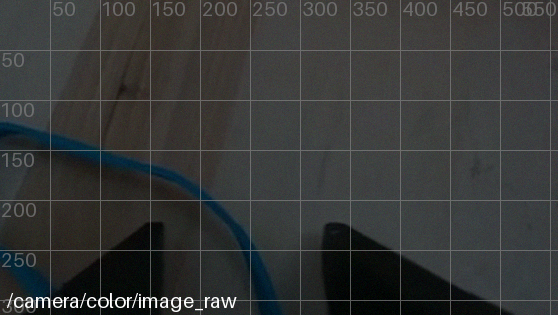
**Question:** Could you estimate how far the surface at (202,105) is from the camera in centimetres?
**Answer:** 11.1 centimeters

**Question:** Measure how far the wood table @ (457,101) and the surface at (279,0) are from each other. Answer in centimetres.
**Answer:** 4.4 centimeters

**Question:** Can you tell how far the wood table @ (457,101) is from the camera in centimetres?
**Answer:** 12.1 centimeters

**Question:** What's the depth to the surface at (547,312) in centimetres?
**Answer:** 11.0 centimeters

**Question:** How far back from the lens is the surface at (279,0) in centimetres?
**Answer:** 12.1 centimeters

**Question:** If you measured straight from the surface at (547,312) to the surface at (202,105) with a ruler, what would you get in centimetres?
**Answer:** 7.7 centimeters

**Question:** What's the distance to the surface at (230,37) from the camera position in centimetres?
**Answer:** 11.6 centimeters

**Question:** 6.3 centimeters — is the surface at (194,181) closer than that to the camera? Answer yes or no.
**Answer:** no

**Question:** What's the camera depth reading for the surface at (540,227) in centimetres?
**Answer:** 11.5 centimeters

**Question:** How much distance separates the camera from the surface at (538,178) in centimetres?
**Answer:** 11.9 centimeters

